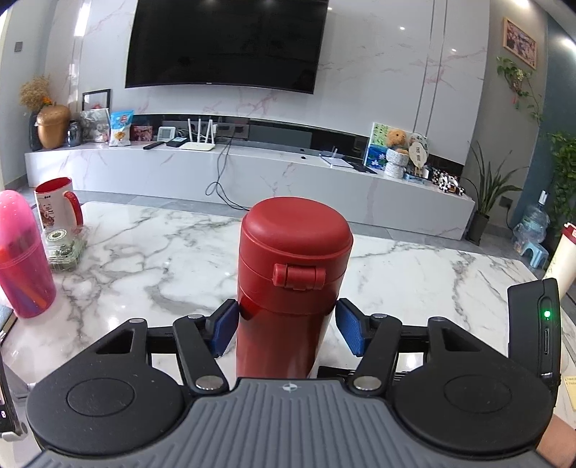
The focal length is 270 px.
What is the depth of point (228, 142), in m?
1.596
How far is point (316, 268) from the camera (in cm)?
12.2
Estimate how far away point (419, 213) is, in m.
1.566
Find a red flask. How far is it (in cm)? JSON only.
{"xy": [295, 242], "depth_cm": 11.8}
